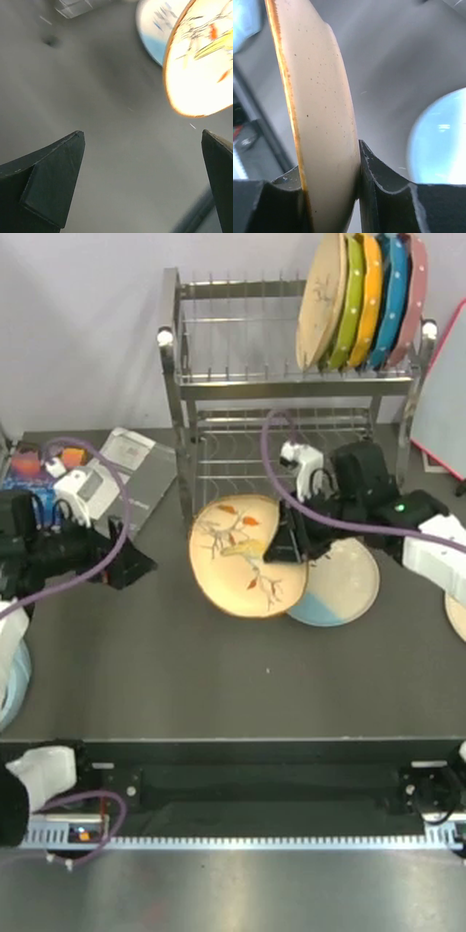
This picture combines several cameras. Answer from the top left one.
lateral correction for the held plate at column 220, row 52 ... right
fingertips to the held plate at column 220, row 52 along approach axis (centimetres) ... 12.3
